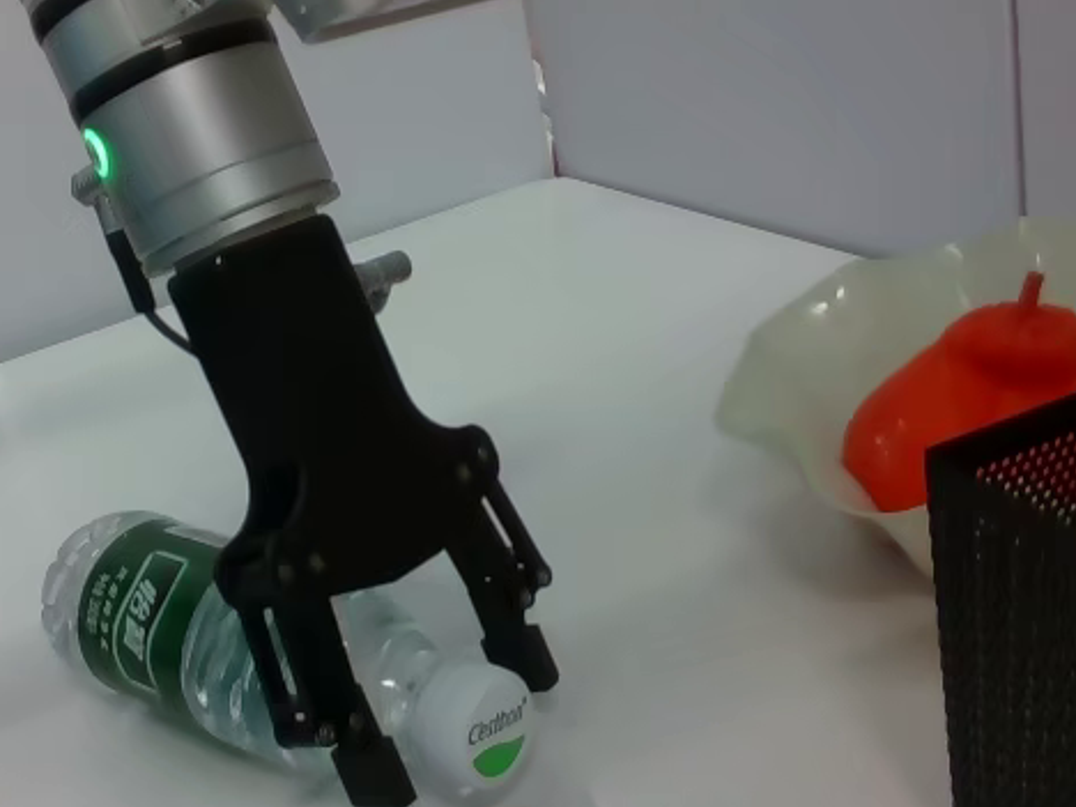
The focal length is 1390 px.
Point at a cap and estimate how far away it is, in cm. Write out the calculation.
Position in the image: (472, 718)
Edge pixels: (472, 663), (472, 792)
Apparent size = 792 - 663 = 129 px
Physical size ≈ 3.3 cm
Depth = focal length × physical size / apparent size = 1390 × 3.3 / 129 = 35.6 cm
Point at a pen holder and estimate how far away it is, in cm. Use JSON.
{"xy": [1012, 752], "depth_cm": 29.2}
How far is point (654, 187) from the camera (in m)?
0.848
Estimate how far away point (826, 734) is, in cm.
38.0
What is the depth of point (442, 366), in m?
0.684
